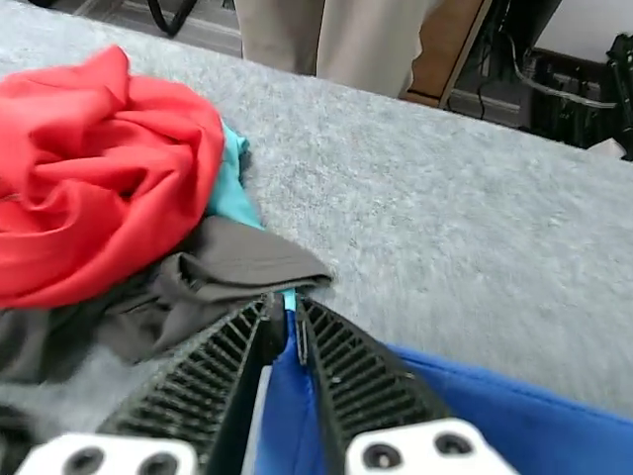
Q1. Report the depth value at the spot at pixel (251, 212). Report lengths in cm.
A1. 30.3

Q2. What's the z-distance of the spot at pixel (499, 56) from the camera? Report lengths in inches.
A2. 59.1

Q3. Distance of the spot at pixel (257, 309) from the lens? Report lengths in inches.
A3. 5.0

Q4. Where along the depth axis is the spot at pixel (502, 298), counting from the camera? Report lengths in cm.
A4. 28.7

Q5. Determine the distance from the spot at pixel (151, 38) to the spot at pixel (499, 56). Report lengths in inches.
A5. 55.2

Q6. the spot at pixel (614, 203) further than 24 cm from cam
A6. yes

